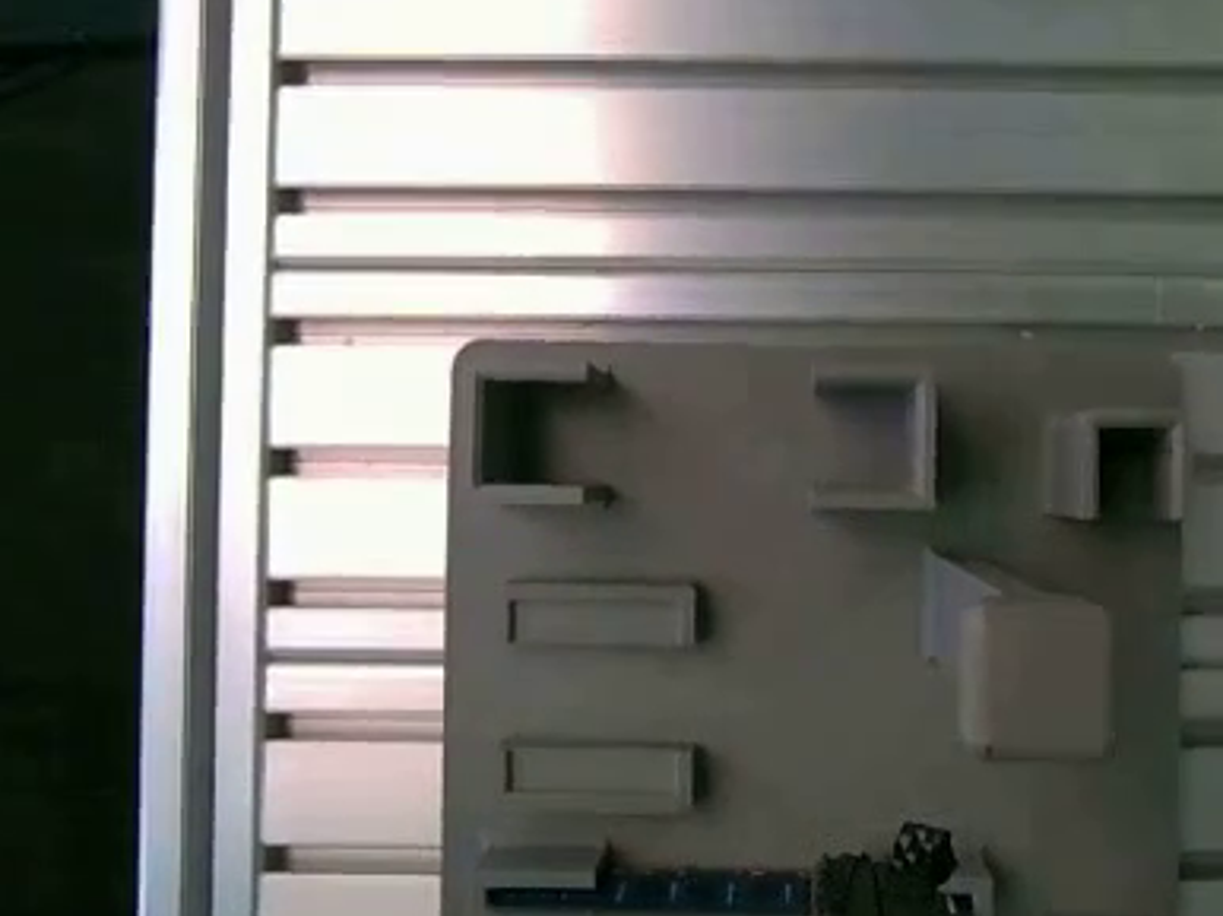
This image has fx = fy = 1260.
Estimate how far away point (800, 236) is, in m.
0.383
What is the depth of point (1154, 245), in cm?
38.3
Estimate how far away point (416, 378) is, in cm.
38.2
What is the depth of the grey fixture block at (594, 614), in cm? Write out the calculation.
True size ≈ 5.4 cm
Opposite edges: (508, 614), (695, 614)
Size in the image = 695 - 508 = 187 px
Depth = focal length * true size / size in the image = 1260 * 5.4 / 187 = 36.4 cm
